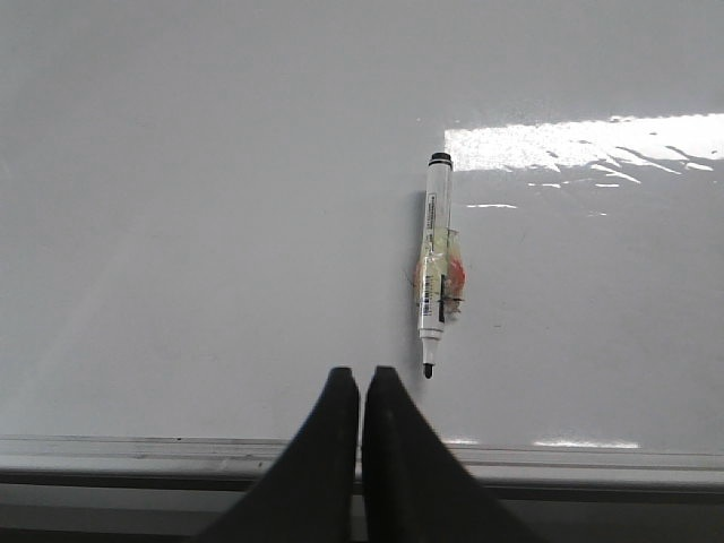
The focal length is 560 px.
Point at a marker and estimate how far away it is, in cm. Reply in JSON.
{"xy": [433, 266], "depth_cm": 32.2}
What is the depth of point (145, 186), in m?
0.38
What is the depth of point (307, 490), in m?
0.07
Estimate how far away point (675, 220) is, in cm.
35.6
